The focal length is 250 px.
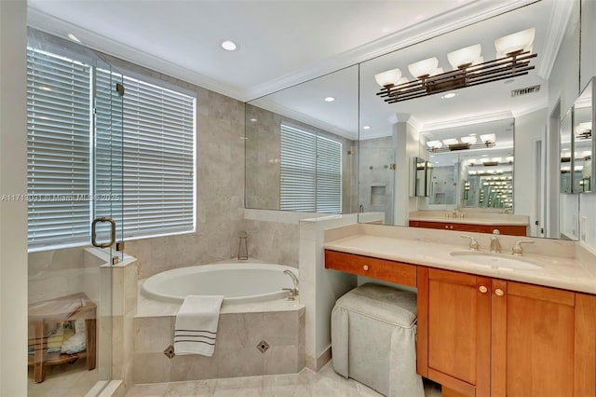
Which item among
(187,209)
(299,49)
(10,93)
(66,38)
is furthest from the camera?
(187,209)

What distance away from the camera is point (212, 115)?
9.47 ft

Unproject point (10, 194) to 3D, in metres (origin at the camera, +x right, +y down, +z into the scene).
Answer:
(-0.89, -0.01, 0.78)

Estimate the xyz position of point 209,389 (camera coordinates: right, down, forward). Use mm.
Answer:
(-560, 1199, 1595)

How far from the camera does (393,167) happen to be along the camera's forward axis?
7.44 ft

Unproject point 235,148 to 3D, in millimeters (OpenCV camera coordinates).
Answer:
(-771, -611, 3105)

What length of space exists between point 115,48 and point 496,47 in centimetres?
293

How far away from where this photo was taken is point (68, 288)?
4.92ft

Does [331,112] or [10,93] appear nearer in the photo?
[10,93]

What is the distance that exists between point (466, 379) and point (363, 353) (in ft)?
1.83

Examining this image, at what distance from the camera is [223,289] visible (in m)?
2.62

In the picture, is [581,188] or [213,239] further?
[213,239]

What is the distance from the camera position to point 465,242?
179 cm

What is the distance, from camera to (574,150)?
4.33ft

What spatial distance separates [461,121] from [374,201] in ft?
2.98

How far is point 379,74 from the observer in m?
2.18

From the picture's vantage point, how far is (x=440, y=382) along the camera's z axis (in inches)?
54.0

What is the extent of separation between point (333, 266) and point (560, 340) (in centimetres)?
113

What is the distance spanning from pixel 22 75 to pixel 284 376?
6.57ft

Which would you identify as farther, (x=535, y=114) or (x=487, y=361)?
(x=535, y=114)

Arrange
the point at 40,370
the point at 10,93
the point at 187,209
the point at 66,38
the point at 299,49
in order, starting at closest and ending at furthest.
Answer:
1. the point at 10,93
2. the point at 40,370
3. the point at 66,38
4. the point at 299,49
5. the point at 187,209

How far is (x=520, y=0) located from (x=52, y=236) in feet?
10.2

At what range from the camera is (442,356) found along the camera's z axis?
1.36 m
